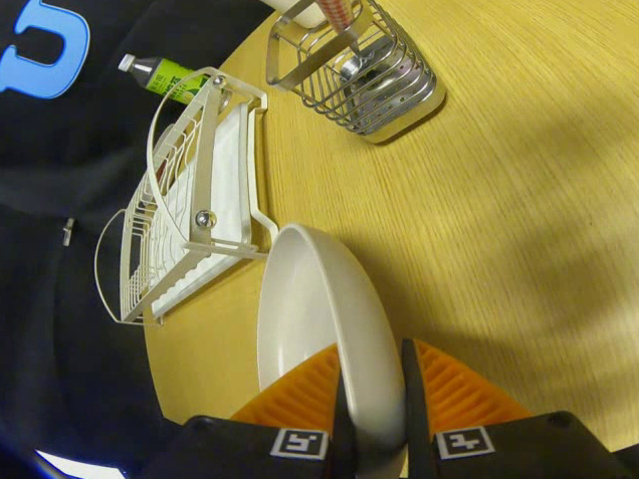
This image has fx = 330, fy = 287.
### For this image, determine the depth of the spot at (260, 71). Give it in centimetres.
42.0

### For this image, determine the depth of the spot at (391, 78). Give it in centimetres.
16.8

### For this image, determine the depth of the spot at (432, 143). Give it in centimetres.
18.7

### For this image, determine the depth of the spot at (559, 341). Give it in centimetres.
11.4

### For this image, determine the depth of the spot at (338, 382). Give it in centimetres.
10.7

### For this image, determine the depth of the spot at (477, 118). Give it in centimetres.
16.4

